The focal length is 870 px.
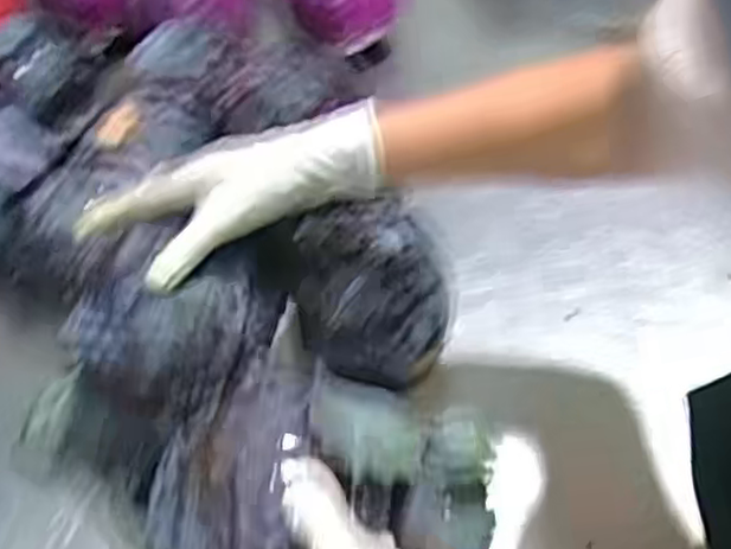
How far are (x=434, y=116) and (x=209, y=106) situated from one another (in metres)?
0.340

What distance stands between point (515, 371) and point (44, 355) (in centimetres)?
37.5

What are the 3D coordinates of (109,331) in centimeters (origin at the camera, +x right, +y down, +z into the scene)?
(-15.4, 3.4, 53.6)

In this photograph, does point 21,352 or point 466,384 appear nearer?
point 466,384

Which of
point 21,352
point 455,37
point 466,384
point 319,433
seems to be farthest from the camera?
point 455,37

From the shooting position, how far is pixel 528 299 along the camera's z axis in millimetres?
724

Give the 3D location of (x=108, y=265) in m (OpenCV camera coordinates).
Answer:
(-0.153, -0.006, 0.527)

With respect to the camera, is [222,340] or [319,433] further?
[222,340]

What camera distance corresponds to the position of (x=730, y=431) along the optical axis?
399 mm

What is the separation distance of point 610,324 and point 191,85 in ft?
1.394

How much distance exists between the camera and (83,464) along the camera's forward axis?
2.126 ft

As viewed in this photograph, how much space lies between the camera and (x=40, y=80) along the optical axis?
0.791 metres

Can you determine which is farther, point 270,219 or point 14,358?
point 14,358

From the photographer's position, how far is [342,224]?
62.7cm

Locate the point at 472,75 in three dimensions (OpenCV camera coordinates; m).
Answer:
(0.141, -0.262, 1.137)

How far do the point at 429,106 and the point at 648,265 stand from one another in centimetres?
32.2

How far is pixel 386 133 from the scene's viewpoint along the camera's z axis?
19.65 inches

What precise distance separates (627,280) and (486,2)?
0.448 meters

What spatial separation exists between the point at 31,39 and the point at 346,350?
411 mm

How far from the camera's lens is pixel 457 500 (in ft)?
1.802

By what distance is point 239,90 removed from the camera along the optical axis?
0.742 meters

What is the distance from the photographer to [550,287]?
73.0 cm

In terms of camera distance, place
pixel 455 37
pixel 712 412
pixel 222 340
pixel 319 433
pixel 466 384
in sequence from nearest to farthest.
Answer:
pixel 712 412, pixel 319 433, pixel 222 340, pixel 466 384, pixel 455 37
